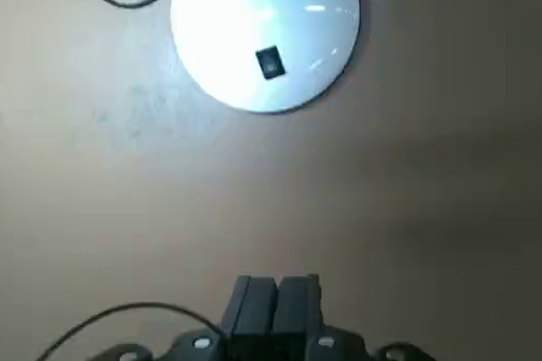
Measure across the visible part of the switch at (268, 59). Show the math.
Real size ≈ 1.9 cm
Edge pixels: (265, 49), (275, 76)
Size in pixels = √((275 - 265)² + (76 - 49)²) = 29 px
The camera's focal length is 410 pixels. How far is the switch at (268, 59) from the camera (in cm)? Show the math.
Depth = focal length · real size / size in pixels = 410 · 1.9 / 29 = 26.9 cm
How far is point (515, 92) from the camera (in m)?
0.294
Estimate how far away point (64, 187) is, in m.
0.352
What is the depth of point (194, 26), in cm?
30.6
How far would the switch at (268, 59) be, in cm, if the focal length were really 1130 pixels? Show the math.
Depth = focal length · real size / size in pixels = 1130 · 1.9 / 29 = 74.0 cm
